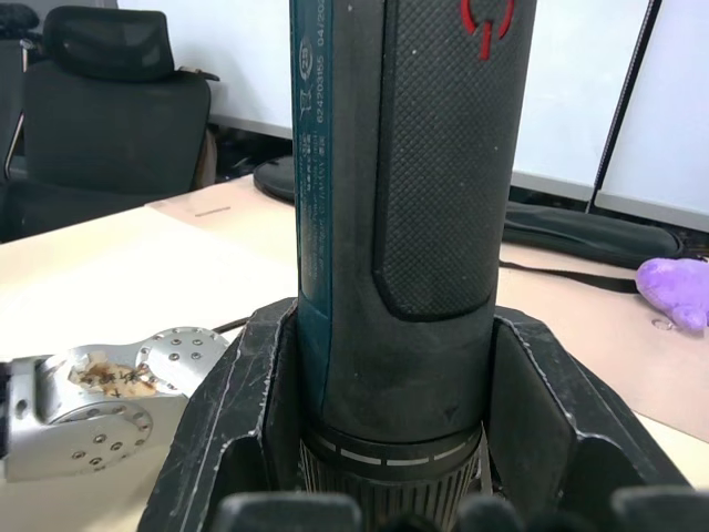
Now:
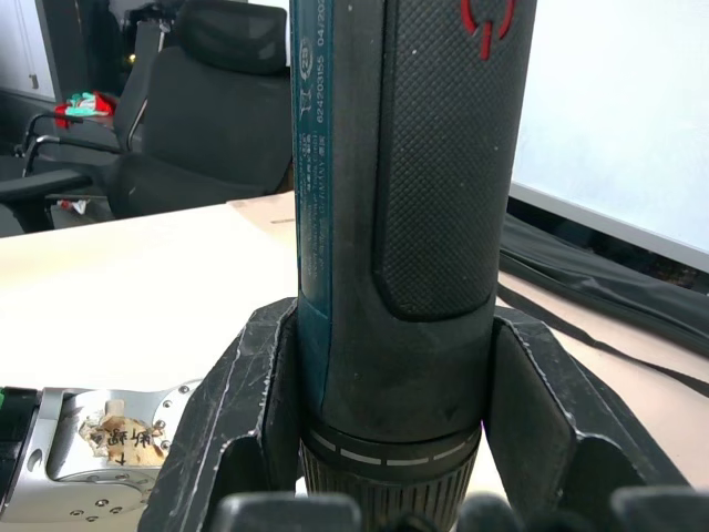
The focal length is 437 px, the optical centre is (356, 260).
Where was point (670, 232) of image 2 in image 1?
[544, 173]
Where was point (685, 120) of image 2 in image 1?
[537, 78]
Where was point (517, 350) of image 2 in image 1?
on the gripper
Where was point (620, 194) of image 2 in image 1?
hidden
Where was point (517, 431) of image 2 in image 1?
on the gripper
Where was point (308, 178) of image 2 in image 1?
on the gripper
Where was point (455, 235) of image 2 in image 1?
on the gripper
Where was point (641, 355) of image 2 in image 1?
[538, 266]
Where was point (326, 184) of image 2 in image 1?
on the gripper
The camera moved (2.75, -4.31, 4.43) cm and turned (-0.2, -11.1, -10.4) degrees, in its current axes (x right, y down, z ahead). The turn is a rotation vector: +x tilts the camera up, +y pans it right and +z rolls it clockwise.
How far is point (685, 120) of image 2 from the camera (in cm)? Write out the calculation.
Match in image 1: (537, 78)
Lens distortion: small
Corrected for the turn = (537, 78) rotated by (0.2, 11.1, 10.4) degrees = (682, 103)
Parallax in y = 103 - 120 = -17 px
Pixels from centre = 103 - 260 = -157 px
Depth = (focal length * move down - pixels from centre * move ahead) / parallax = (437 * (-4.31) - (-157) * 4.43) / (-17) = (-1883.47 - (-695.51)) / (-17) = -1187.96 / (-17) = 69.9 cm
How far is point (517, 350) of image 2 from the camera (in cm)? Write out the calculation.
Match in image 1: it moves with the camera, so can't triangulate
Depth: about 7.1 cm
